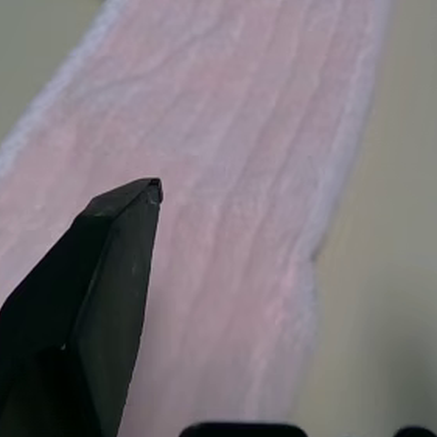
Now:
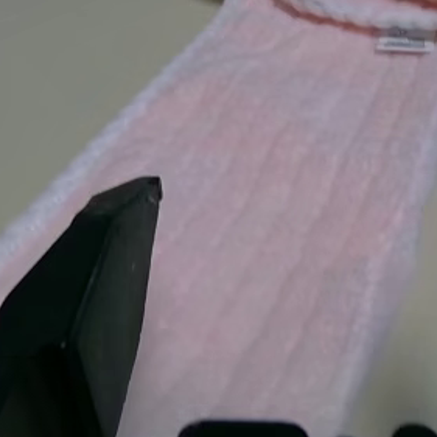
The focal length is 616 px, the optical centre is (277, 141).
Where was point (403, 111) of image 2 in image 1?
[303, 129]
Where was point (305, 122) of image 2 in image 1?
[194, 155]
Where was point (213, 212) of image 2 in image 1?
hidden
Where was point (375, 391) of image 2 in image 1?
out of view
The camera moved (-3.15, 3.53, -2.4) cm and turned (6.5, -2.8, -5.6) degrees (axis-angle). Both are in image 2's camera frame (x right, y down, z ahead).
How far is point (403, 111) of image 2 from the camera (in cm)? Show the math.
Match in image 1: (303, 129)
Lens distortion: small
Without the rotation = (303, 129) rotated by (-6.5, 2.8, 5.6) degrees = (331, 203)
Disparity in y = 203 - 111 = 92 px
Pixels from centre = 203 - 141 = 62 px
Depth = (focal length · move down - pixels from centre · move ahead) / disparity = (616 · 3.53 - 62 · (-2.4)) / 92 = (2174.48 - (-148.8)) / 92 = 2323.28 / 92 = 25.3 cm
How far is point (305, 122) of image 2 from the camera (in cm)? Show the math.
Match in image 1: (194, 155)
Lens distortion: small
Without the rotation = (194, 155) rotated by (-6.5, 2.8, 5.6) degrees = (220, 218)
Disparity in y = 218 - 122 = 96 px
Pixels from centre = 218 - 141 = 77 px
Depth = (focal length · move down - pixels from centre · move ahead) / disparity = (616 · 3.53 - 77 · (-2.4)) / 96 = (2174.48 - (-184.8)) / 96 = 2359.28 / 96 = 24.6 cm
